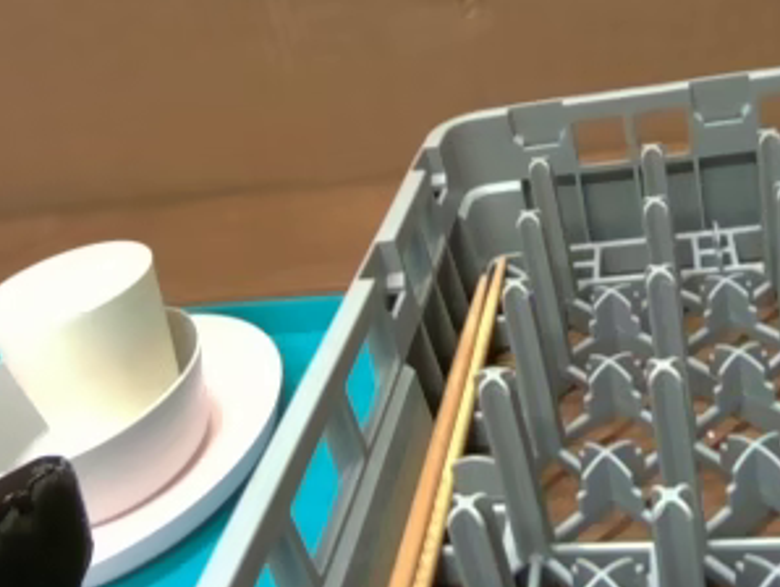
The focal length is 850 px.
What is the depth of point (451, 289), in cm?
42.6
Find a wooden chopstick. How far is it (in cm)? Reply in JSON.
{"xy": [399, 575], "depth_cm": 28.1}
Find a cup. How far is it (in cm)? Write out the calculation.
Location: (71, 323)
Endpoints: (19, 383), (158, 290)
Apparent size = √((158 - 19)² + (383 - 290)²) = 167 px
True size ≈ 7.1 cm
Depth = focal length · true size / apparent size = 850 · 7.1 / 167 = 36.1 cm
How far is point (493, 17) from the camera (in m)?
0.599
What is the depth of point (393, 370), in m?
0.330
